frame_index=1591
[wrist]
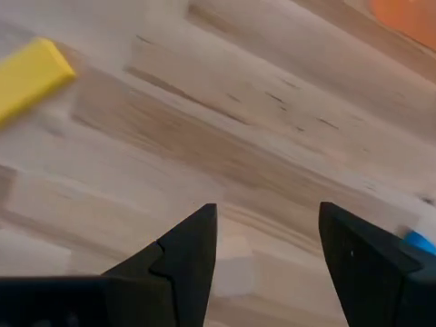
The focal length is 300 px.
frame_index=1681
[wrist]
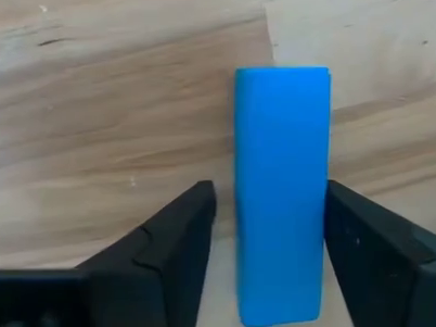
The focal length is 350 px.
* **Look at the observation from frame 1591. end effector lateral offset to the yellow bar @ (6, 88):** Left 5.9 inches
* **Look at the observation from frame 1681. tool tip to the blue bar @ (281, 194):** 0.7 inches
